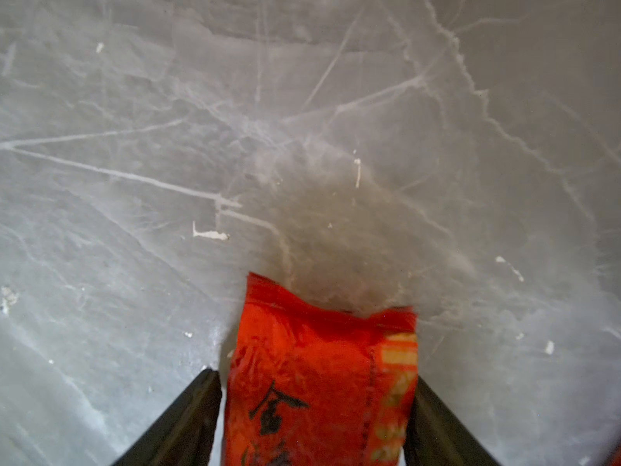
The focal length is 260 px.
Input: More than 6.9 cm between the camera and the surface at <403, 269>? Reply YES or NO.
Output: YES
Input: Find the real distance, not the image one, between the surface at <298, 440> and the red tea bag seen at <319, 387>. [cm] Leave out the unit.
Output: 1.6
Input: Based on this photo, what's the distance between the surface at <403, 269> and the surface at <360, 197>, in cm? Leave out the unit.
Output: 2.8
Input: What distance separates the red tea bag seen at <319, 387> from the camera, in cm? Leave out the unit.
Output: 7.4
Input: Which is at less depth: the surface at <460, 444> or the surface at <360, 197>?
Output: surface at <460, 444>
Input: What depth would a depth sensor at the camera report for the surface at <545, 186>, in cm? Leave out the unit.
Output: 9.0
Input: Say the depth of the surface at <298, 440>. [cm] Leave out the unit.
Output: 7.5
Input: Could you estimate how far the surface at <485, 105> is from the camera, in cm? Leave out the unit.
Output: 8.8
